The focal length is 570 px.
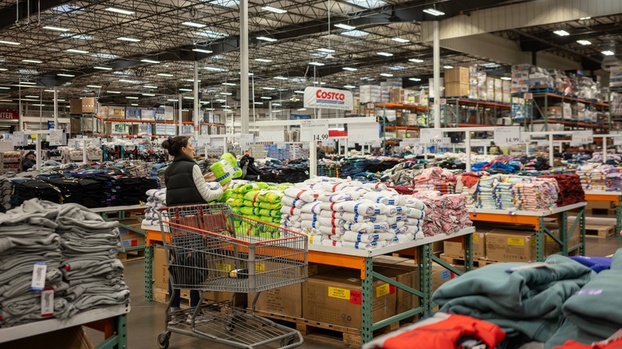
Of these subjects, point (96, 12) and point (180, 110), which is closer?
point (96, 12)

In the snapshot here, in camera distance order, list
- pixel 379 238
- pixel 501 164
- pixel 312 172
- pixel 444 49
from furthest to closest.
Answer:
pixel 444 49
pixel 501 164
pixel 312 172
pixel 379 238

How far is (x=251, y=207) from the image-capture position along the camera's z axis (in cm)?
591

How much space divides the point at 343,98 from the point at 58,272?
531cm

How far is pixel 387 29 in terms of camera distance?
908 inches

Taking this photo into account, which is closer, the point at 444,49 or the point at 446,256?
the point at 446,256

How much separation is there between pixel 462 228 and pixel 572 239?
3747 millimetres

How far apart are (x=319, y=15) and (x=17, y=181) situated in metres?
13.6

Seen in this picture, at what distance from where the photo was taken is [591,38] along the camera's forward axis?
79.2 feet

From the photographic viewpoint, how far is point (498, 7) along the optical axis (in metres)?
17.7

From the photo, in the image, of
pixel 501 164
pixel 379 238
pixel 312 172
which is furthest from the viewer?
pixel 501 164

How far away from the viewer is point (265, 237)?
18.2 feet

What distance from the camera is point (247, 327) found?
201 inches

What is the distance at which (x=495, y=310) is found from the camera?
1.85 metres

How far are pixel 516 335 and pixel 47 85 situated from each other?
1313 inches

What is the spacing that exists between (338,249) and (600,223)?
9264 mm

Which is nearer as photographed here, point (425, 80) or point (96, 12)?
point (96, 12)

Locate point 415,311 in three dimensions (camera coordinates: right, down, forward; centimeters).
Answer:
(98, 128, 530)

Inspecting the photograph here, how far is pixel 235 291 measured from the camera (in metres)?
4.31

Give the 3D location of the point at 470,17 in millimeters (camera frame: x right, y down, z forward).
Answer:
(5023, -4973, 17938)

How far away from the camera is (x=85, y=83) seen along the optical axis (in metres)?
34.3

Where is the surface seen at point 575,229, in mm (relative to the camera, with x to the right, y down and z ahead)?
(4137, 855, 8891)

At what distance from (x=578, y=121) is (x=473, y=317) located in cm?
1985
